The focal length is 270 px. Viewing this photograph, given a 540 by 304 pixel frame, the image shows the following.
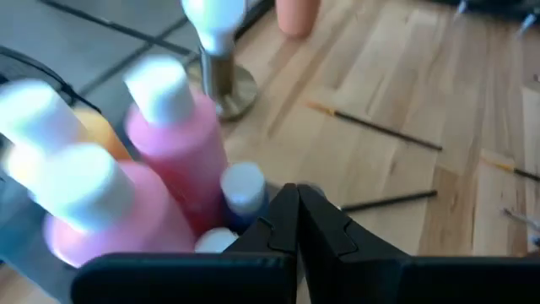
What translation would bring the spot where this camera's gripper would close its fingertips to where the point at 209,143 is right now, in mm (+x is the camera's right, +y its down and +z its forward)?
(-45, -25, 44)

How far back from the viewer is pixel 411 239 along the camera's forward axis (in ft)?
0.819

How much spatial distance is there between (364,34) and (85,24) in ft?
8.045

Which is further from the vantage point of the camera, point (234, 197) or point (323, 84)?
point (323, 84)

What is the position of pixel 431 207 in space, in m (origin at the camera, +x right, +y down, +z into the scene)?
(0.158, 0.053, 0.269)

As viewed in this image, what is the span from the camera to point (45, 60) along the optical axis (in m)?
1.832

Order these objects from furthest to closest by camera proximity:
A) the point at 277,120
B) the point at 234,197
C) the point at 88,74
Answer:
the point at 88,74
the point at 277,120
the point at 234,197

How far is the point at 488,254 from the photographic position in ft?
0.791

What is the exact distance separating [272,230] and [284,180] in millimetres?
219

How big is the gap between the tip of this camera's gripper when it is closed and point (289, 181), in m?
0.177

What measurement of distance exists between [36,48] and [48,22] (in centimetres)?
37.5

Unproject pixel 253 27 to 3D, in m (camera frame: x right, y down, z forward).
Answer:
(-0.031, -0.217, 0.467)

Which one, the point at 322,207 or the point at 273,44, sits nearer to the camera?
the point at 322,207

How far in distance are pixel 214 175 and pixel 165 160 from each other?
0.034m

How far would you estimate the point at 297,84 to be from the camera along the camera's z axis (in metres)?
0.378

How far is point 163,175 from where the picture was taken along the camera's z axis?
0.156 meters

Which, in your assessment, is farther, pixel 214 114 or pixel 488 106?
pixel 488 106

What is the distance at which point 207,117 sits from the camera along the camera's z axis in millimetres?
152

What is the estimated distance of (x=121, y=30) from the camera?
2066 mm

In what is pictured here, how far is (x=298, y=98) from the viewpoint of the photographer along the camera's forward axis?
36.2 centimetres

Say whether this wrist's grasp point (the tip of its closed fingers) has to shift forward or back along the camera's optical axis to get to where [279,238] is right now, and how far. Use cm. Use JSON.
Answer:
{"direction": "back", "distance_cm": 4.5}

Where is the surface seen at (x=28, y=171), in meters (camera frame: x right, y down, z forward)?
(-0.115, 0.008, 0.128)

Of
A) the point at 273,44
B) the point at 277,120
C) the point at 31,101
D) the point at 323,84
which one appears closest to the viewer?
the point at 31,101

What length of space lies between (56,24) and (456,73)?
277.1 centimetres

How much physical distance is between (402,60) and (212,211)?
1.234 ft

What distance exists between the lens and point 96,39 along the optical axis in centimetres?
198.9

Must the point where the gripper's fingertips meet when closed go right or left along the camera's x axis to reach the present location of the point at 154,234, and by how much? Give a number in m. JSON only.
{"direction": "left", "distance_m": 0.063}
